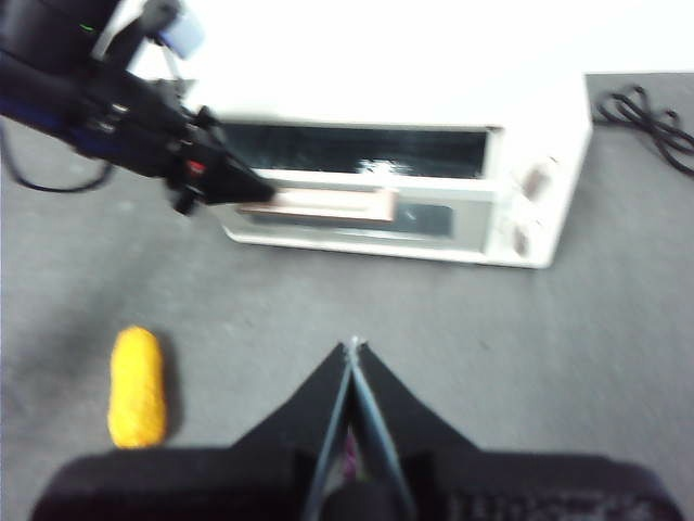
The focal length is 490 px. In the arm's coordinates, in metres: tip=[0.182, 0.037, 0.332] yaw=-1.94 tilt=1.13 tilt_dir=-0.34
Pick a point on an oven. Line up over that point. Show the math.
Oven: pixel (542, 163)
Going straight down, the gripper lands: below the image
Gap right in the image: about 0.146 m
Gap up in the image: about 0.275 m
Image right, in the arm's axes = (cos(yaw), sin(yaw)) = (cos(-1.94), sin(-1.94)) = (-0.361, -0.933)
Image up, in the arm's axes = (-sin(yaw), cos(yaw)) = (0.933, -0.361)
Move = gap right * image right + gap up * image up = 0.146 * (-0.361, -0.933) + 0.275 * (0.933, -0.361) = (0.204, -0.235) m
Target = tip + move = (0.182, 0.037) + (0.204, -0.235) = (0.386, -0.198) m
Distance to move = sqrt(0.204^2 + (-0.235)^2) = 0.311 m
Already lined up (within 0.02 m)? 0.311 >= 0.02, so no
